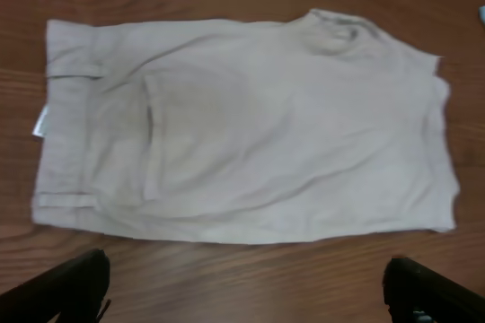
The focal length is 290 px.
the small white tag located at (39, 131) forward separation from the gripper tips along the gripper's pointing direction:
21 cm
the small white tag located at (39, 131) sideways correction:
22 cm to the left
